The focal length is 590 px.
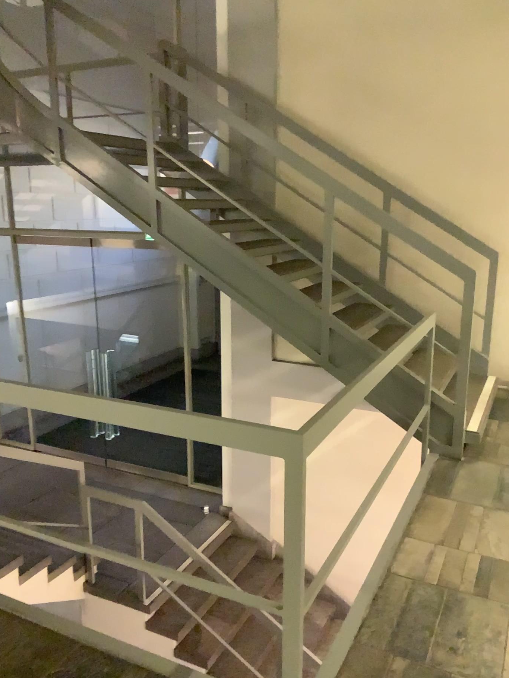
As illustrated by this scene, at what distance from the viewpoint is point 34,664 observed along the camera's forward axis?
6.47 feet

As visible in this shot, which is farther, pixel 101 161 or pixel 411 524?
pixel 101 161

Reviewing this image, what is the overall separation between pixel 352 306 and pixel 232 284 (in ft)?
3.29

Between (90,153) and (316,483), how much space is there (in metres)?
3.11

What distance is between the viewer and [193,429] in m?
1.78

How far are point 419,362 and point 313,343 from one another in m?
0.72

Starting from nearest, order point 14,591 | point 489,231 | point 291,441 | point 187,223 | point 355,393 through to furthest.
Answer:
point 291,441, point 355,393, point 14,591, point 187,223, point 489,231

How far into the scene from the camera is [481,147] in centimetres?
464

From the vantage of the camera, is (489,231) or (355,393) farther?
(489,231)

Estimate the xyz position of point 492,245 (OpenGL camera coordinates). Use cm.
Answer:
(186, 73, -462)

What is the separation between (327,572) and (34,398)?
3.87 ft

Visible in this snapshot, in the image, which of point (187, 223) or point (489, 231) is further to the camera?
point (489, 231)

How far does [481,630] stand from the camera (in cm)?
212

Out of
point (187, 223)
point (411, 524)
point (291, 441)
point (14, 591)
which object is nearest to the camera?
point (291, 441)

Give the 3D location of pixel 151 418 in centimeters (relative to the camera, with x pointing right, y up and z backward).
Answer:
(-31, -24, -182)

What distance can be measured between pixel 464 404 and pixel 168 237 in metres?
2.35

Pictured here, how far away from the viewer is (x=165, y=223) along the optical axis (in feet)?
13.6

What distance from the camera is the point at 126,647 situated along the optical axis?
202cm

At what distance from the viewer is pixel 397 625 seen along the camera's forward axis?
2.15m

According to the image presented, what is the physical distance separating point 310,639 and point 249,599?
10.1 inches

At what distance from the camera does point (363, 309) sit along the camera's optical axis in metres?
4.44

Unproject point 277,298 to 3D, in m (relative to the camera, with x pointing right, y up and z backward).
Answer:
(0.15, 0.27, -3.94)

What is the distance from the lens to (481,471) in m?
3.35
